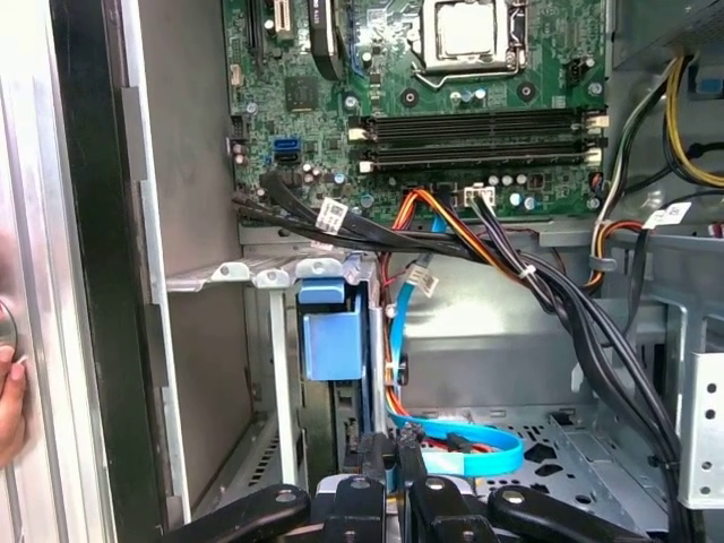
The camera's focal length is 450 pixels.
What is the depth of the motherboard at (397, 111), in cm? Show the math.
Real size ~ 24.1 cm
Opposite edges: (230, 111), (604, 111)
Size in pixels = 604 - 230 = 374 px
Depth = focal length * real size / size in pixels = 450 * 24.1 / 374 = 29.0 cm
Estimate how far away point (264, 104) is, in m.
0.30
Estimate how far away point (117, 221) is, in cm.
15.4
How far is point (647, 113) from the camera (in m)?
0.28
